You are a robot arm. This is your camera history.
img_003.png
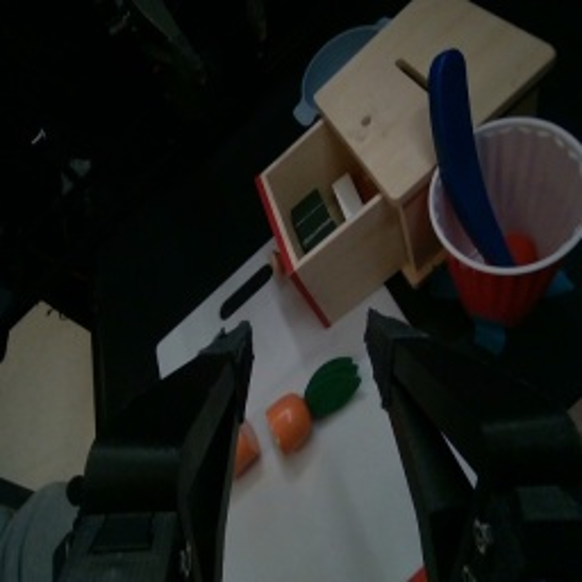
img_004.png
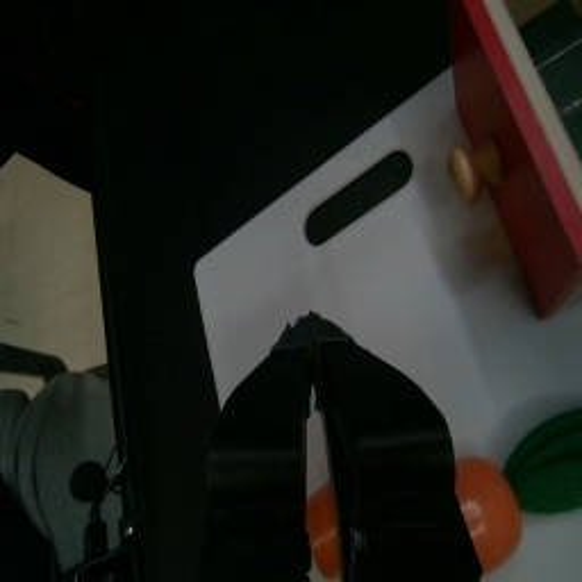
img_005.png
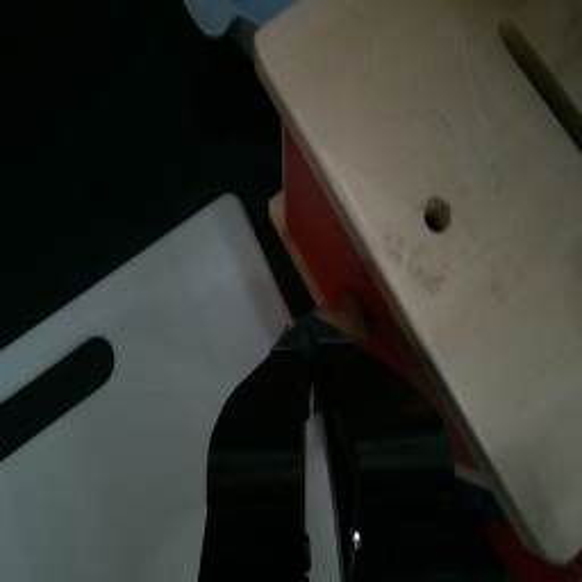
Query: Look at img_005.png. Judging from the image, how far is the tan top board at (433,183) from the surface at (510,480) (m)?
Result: 0.062 m
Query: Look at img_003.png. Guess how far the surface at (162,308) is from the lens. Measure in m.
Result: I'd say 0.529 m.
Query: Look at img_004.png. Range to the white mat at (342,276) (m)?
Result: 0.250 m from the camera.
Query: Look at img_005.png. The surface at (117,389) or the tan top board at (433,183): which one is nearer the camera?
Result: the tan top board at (433,183)
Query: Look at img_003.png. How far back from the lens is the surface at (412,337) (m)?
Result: About 0.114 m from the camera.
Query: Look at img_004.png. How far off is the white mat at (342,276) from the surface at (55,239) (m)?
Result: roughly 1.933 m
